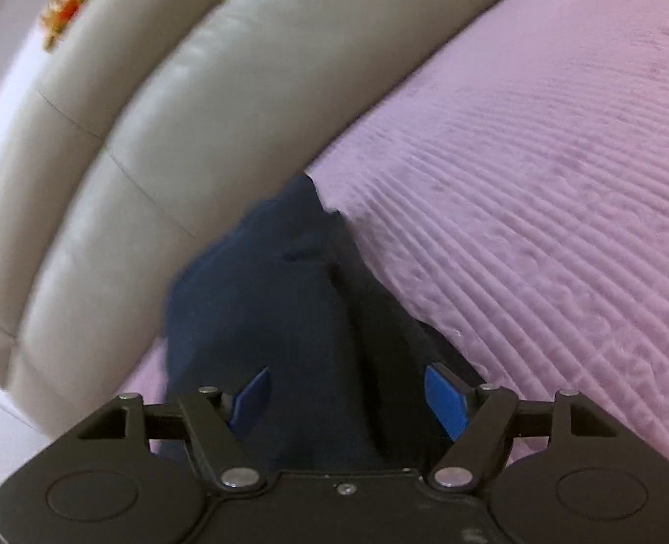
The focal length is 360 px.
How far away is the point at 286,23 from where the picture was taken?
21.13 inches

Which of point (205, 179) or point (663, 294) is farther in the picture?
point (205, 179)

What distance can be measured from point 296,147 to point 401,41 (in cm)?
27.7

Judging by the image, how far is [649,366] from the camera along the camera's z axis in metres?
0.109

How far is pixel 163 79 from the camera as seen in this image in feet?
1.876

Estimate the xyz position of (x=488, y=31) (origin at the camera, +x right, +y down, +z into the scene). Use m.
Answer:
(0.244, -0.395, 0.458)

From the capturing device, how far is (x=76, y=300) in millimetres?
697

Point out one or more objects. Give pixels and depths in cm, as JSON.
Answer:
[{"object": "bedspread", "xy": [564, 185], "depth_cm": 20.2}, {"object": "headboard", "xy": [148, 136], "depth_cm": 59.4}]

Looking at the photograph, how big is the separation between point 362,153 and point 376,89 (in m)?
0.193

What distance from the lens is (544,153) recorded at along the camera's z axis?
232 mm

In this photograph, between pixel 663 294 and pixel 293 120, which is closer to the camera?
pixel 663 294

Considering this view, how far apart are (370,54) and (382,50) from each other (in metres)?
0.024

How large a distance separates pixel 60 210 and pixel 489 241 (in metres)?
0.842

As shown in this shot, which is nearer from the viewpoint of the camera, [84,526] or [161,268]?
[84,526]

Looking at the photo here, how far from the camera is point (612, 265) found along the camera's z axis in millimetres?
149

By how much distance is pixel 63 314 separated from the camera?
2.337ft

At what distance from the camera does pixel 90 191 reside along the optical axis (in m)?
0.635

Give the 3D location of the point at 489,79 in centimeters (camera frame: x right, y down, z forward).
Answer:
(18.1, -23.0, 36.0)
